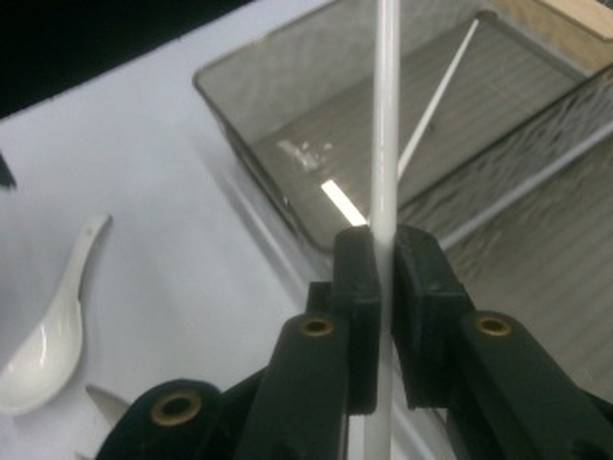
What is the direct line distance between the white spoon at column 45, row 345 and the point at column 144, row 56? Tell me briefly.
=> Roughly 0.265 m in a straight line.
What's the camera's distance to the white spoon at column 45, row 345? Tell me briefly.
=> About 0.272 m.
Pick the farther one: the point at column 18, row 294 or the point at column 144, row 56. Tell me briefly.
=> The point at column 144, row 56 lies farther out.
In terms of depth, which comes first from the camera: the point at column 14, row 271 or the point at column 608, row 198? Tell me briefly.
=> The point at column 608, row 198 is closest.
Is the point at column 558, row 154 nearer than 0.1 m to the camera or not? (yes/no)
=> No.
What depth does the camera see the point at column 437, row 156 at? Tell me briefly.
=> I'd estimate 0.288 m.
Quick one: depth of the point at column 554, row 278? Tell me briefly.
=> The depth is 0.233 m.
